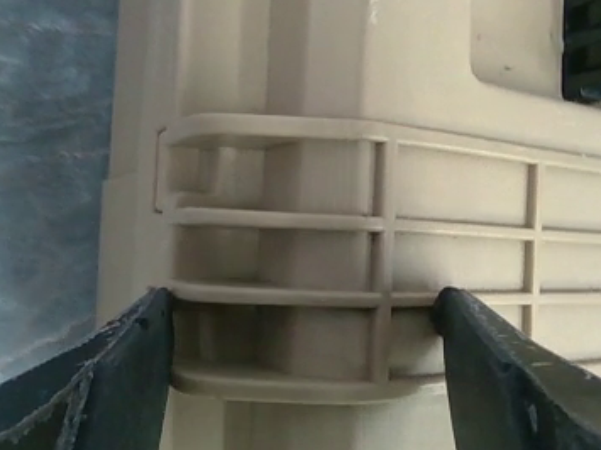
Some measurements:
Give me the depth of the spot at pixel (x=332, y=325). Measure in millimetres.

Estimated at 135 mm.

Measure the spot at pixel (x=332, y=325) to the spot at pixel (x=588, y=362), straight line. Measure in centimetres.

Looks like 8.1 cm.

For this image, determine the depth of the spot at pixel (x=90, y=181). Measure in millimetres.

It's 321 mm away.

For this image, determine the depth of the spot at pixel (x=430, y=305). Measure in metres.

0.144 m or so.

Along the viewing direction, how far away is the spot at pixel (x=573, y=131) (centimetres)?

I'd estimate 16.8 cm.

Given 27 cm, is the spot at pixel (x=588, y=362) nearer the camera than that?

Yep

